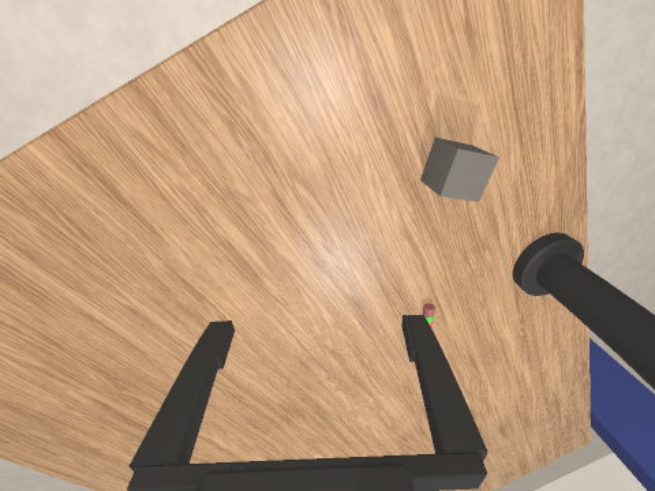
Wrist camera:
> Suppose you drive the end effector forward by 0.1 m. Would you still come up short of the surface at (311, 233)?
yep
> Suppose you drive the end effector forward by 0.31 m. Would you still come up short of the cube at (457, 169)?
nope
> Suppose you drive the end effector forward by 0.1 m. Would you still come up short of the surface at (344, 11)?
yep
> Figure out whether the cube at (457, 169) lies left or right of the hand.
right
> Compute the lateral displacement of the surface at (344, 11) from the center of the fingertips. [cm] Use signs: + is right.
2
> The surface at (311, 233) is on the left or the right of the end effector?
left
